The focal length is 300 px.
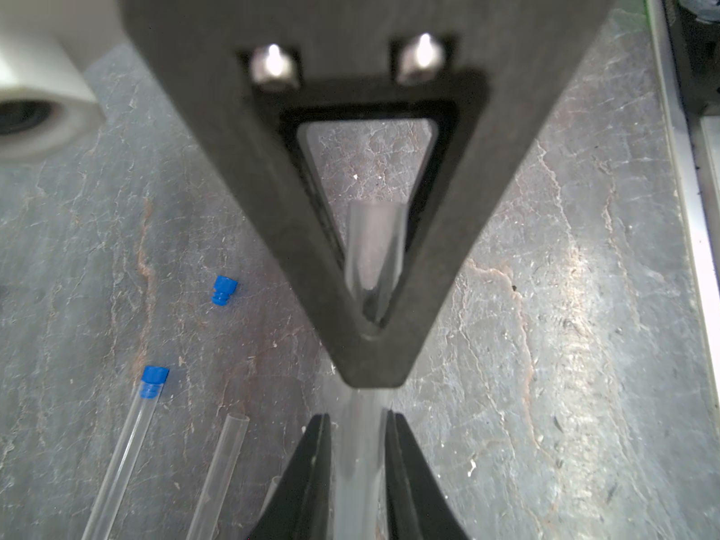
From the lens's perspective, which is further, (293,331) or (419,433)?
(293,331)

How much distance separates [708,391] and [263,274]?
279mm

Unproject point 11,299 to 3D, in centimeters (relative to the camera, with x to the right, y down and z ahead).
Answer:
(-34.5, 2.7, 29.4)

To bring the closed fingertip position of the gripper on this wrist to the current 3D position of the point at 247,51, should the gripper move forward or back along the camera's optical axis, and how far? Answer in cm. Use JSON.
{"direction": "back", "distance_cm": 5.3}

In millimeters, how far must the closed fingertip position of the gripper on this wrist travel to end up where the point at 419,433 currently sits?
105

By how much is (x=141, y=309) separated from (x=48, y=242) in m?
0.159

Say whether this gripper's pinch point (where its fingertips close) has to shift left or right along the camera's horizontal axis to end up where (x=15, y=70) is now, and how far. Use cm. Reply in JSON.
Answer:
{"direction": "left", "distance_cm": 6.3}

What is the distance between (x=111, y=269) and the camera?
0.278m

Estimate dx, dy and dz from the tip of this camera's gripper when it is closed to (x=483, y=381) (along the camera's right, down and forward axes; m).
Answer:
(0.076, 0.015, 0.089)

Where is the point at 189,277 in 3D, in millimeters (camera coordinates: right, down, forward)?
(-146, 6, 256)

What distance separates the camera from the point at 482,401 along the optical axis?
0.599 ft

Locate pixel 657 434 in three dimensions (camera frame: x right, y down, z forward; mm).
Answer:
(155, 80, 161)

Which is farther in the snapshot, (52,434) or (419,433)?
(52,434)

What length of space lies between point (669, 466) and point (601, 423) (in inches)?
1.23

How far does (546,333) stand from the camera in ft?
0.611

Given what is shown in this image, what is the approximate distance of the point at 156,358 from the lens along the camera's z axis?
0.782 feet

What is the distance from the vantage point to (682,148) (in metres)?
0.204

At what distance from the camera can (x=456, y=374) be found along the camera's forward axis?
190mm

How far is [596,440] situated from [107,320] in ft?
1.189

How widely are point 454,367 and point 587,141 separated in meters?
0.182

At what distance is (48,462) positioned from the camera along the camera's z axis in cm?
23.0

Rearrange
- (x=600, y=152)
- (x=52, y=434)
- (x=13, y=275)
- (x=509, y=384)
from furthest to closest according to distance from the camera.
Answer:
(x=13, y=275) > (x=52, y=434) > (x=600, y=152) > (x=509, y=384)

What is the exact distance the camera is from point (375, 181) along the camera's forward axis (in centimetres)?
24.6

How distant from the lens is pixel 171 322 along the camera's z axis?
246 millimetres

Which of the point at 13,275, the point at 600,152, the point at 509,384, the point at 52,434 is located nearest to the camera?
the point at 509,384

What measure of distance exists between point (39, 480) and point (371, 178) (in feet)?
1.095

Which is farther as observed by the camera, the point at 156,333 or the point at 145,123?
the point at 145,123
